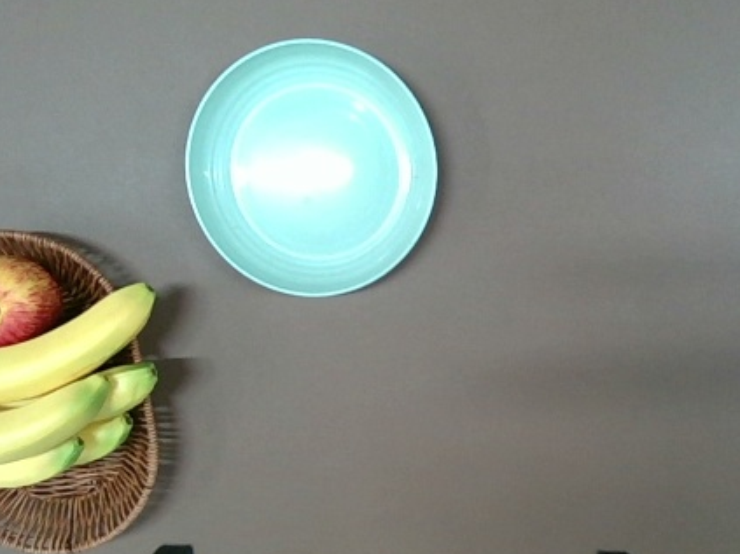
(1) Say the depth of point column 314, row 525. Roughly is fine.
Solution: Estimated at 60cm.
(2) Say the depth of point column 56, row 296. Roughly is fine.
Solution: Estimated at 57cm.
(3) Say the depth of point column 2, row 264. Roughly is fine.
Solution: Estimated at 55cm.
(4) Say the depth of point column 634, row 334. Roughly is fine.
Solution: Estimated at 56cm.
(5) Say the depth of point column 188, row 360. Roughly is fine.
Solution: Estimated at 60cm.
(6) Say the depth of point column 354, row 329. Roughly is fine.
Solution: Estimated at 58cm.
